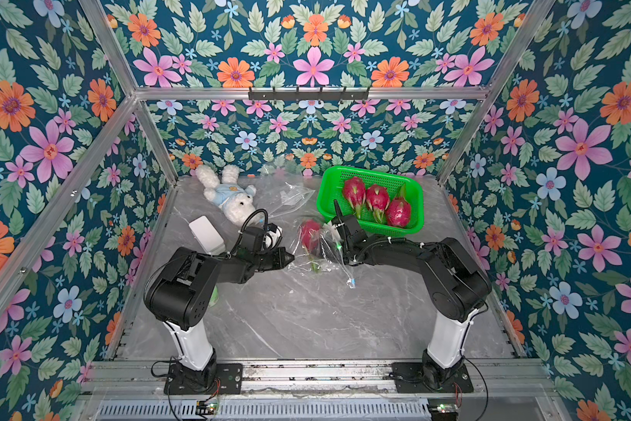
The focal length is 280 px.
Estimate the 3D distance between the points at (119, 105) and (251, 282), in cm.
70.2
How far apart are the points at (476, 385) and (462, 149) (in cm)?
80.6
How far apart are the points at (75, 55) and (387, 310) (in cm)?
112.1
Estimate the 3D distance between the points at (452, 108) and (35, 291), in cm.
131.6
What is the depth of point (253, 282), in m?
0.93
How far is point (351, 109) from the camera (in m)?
1.01
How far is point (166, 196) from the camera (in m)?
1.22
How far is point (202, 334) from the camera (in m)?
0.61
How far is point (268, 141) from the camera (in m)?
1.12
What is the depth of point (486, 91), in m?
0.93
